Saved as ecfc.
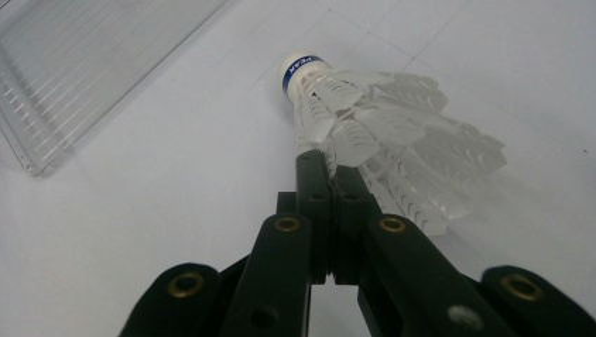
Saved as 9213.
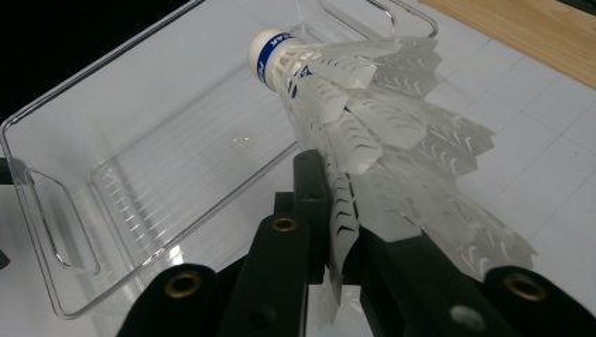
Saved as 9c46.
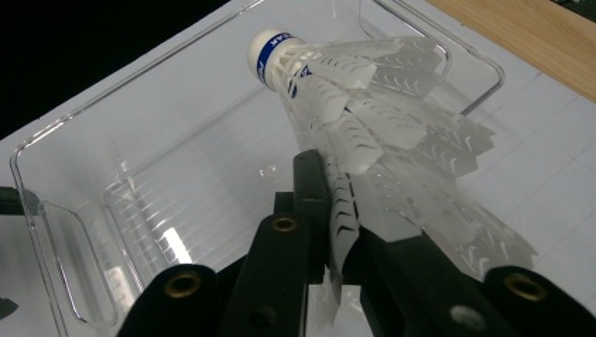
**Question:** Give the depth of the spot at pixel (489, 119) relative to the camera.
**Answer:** Roughly 23.8 centimeters from the viewpoint.

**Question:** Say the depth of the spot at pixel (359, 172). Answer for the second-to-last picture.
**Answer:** Close to 8.9 centimeters.

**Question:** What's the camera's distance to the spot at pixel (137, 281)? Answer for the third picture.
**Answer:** Its depth is about 22.4 centimeters.

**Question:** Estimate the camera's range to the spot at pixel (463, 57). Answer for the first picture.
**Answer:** It's about 15.7 centimeters away.

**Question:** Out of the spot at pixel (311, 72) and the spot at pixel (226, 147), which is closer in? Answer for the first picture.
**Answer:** That's the spot at pixel (311, 72).

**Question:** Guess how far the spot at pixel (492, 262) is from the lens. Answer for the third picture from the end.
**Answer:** Somewhere near 12.5 centimeters.

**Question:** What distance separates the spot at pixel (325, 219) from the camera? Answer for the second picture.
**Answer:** I'd say 7.9 centimeters.

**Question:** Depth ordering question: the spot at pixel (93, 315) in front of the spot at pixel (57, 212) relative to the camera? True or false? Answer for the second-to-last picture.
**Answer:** True.

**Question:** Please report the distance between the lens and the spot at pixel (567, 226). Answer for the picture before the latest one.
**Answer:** Close to 19.4 centimeters.

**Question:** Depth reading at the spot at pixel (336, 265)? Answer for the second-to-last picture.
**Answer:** It's 7.5 centimeters away.

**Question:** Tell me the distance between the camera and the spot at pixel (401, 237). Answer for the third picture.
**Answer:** 6.9 centimeters, roughly.

